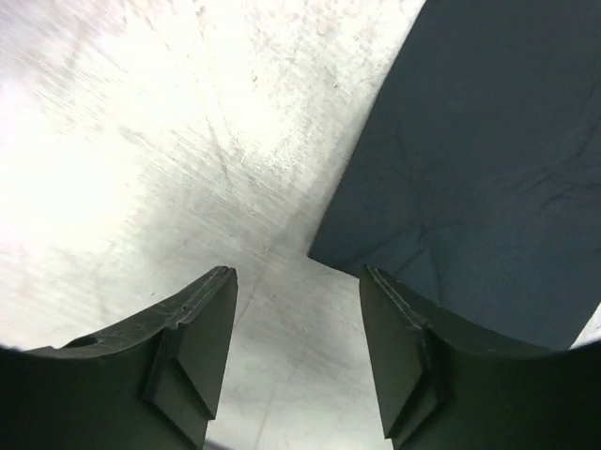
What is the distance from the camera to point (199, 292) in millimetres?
110

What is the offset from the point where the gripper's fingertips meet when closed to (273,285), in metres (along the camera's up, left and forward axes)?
(-0.014, 0.010, 0.044)

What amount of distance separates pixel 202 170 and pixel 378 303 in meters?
0.105

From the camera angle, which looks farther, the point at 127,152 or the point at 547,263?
the point at 547,263

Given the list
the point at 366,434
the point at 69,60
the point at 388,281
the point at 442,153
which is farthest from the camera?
the point at 366,434

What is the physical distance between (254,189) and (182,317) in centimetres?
10.2

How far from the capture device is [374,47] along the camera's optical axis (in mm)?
183

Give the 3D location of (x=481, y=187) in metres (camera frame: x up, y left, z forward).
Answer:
(0.020, -0.104, 0.209)

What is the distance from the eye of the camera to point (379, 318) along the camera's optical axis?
0.379 ft

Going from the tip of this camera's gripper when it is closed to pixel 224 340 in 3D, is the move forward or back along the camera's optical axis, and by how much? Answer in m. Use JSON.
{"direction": "back", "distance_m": 0.019}

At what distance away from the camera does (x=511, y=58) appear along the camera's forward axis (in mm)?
200

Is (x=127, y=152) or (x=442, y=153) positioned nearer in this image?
(x=127, y=152)

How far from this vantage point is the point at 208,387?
108 millimetres

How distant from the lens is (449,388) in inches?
2.48

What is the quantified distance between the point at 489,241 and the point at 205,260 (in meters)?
0.163

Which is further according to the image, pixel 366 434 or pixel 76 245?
pixel 366 434

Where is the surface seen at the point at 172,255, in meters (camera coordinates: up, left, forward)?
(-0.015, 0.061, 0.180)

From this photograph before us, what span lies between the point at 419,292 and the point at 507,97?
0.391 feet

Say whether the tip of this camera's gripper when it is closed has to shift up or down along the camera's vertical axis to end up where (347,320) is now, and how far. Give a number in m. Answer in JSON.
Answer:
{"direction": "down", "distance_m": 0.035}

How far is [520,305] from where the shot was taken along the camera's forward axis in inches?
9.09

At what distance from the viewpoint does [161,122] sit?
0.168 m

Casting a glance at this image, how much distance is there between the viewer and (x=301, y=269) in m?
0.195

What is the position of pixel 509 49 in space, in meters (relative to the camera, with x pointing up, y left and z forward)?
(0.095, -0.114, 0.198)

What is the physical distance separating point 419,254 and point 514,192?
0.068 m

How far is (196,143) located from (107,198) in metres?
0.048

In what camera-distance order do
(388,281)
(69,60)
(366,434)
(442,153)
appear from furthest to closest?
1. (366,434)
2. (442,153)
3. (69,60)
4. (388,281)

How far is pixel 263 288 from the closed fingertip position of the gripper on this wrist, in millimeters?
48
